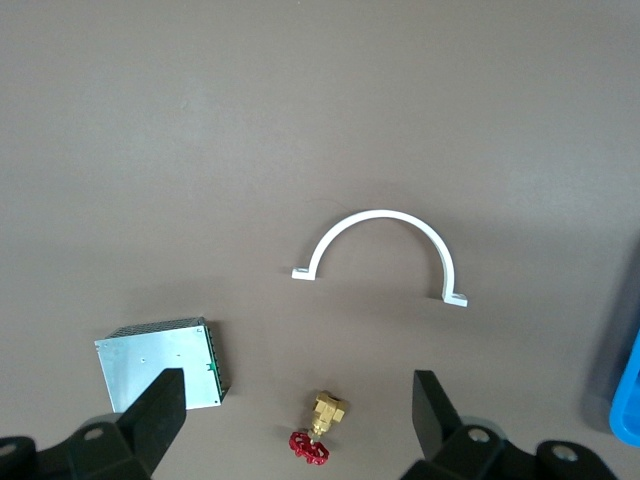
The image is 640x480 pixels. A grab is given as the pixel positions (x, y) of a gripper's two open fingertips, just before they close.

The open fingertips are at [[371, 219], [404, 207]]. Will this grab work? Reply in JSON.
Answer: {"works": false, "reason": "finger_hits_object"}

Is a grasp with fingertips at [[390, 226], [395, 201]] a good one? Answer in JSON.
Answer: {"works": true}

